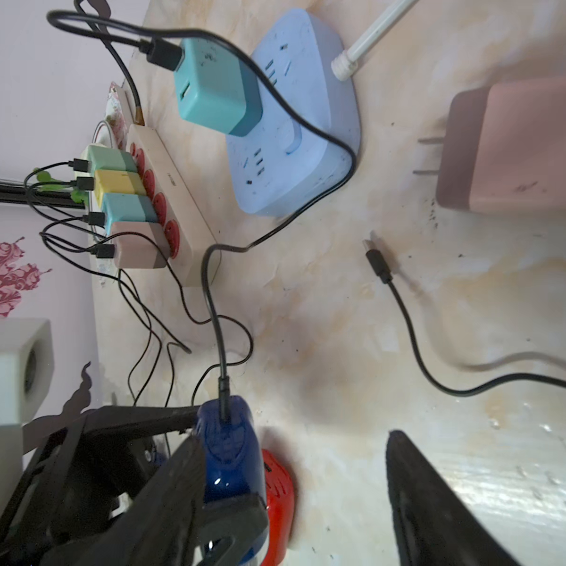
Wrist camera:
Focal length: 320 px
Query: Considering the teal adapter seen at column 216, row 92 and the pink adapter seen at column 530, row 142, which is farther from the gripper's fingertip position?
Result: teal adapter
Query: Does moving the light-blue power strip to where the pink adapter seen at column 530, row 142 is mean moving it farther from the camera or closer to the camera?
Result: closer
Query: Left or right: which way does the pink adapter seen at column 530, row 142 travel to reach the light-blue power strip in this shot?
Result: left
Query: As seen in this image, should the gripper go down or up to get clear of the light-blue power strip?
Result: down
